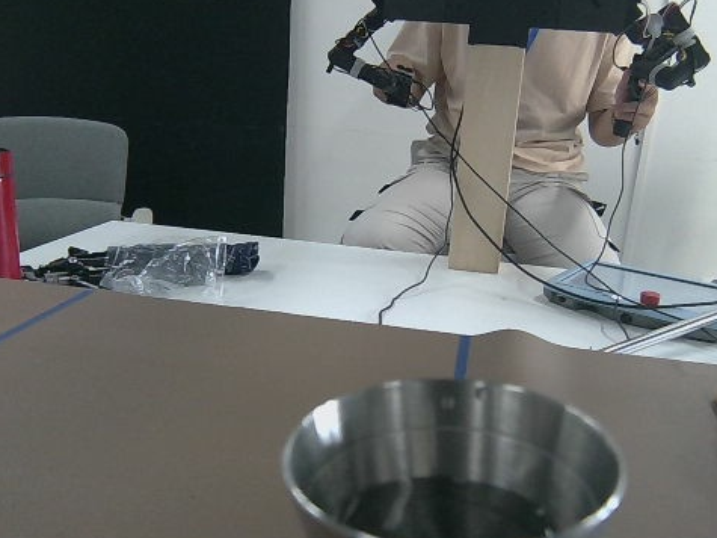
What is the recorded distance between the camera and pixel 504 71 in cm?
121.3

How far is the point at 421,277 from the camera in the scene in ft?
4.358

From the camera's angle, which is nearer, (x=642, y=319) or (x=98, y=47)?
(x=642, y=319)

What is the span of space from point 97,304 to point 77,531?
40.7cm

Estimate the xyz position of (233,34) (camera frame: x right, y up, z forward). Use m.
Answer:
(-0.401, 0.753, 2.288)

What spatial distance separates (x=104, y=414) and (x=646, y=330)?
2.707 feet

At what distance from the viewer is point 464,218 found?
1.316 meters

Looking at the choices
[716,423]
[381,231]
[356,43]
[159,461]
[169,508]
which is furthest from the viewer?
[381,231]

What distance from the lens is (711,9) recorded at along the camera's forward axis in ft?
7.555

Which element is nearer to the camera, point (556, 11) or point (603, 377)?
point (603, 377)

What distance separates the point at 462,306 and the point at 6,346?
27.82 inches

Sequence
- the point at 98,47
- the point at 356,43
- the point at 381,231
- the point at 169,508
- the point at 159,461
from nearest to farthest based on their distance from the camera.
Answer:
the point at 169,508 → the point at 159,461 → the point at 356,43 → the point at 381,231 → the point at 98,47

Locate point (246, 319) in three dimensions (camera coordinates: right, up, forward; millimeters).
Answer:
(-130, -59, 824)

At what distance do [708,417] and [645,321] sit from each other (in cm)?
48.5

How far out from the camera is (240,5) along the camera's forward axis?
226.8 cm

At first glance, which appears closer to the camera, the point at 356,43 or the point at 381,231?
the point at 356,43

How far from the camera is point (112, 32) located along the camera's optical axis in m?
2.266

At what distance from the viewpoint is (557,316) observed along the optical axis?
1.182 m

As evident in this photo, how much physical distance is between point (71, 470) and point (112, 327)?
26.2cm

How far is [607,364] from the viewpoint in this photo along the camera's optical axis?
716 millimetres

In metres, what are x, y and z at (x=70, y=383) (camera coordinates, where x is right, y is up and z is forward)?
(-0.264, -0.105, 0.652)

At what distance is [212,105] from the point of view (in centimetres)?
234.1

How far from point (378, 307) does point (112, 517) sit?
2.289 ft
